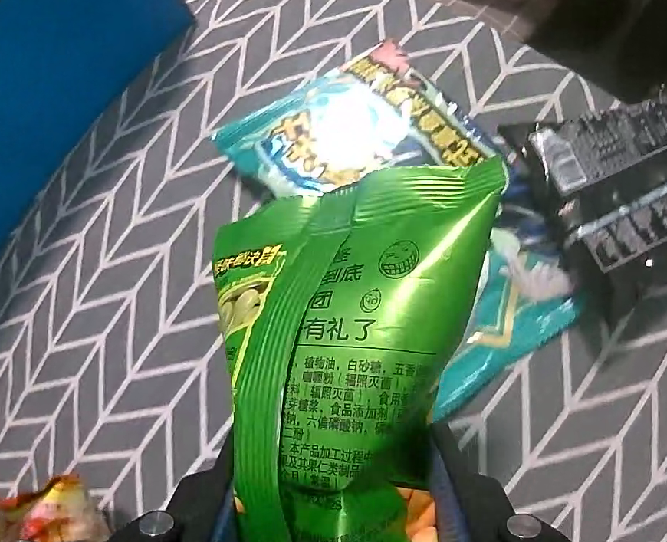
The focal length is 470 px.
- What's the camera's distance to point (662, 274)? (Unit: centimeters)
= 17.3
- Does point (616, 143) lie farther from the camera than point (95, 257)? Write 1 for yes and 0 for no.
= 0
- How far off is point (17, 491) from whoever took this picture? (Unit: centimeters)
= 20.9
